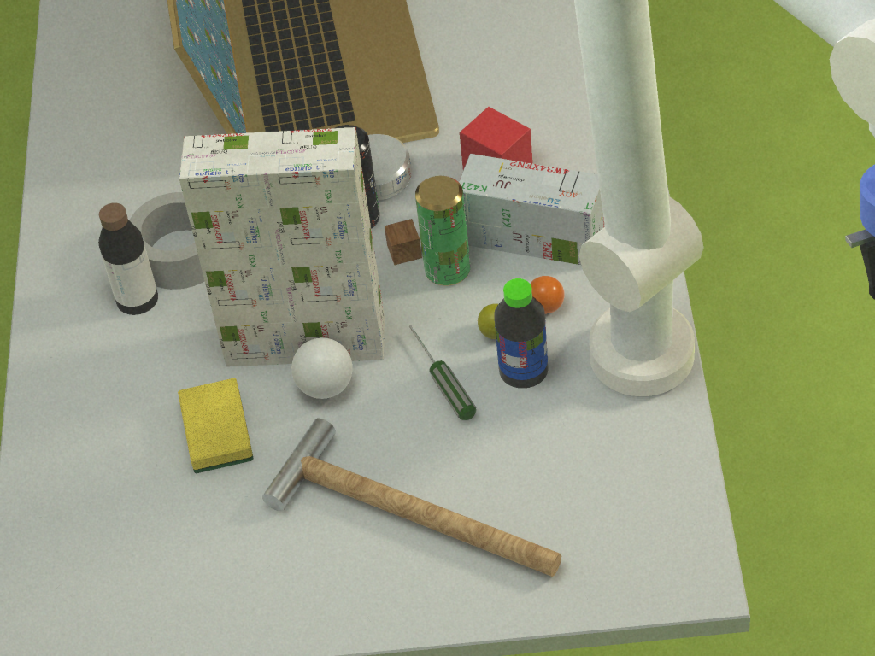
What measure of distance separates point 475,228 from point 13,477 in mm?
591

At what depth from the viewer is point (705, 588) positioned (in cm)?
208.8

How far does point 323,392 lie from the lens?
2247 millimetres

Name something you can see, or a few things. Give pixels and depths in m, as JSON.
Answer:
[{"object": "hammer", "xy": [396, 502], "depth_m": 2.156}]

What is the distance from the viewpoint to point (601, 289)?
85.14 inches

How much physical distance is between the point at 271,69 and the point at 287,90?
0.046 metres

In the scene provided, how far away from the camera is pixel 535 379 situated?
2264 mm

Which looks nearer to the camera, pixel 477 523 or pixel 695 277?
pixel 477 523

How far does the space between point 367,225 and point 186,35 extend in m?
0.379

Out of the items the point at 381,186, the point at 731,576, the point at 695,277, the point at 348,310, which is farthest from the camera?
the point at 695,277

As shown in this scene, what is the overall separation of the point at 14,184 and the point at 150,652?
153.0 centimetres

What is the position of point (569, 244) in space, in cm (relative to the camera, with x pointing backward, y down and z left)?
(-235.7, -9.5, -15.0)

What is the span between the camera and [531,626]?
2075 mm

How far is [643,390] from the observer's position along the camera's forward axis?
88.09 inches

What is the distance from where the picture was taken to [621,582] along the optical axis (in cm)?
210.0

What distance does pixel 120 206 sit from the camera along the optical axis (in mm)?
2293

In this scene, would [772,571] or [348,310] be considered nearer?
[348,310]

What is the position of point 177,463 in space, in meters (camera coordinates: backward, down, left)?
(-2.241, 0.146, 0.281)
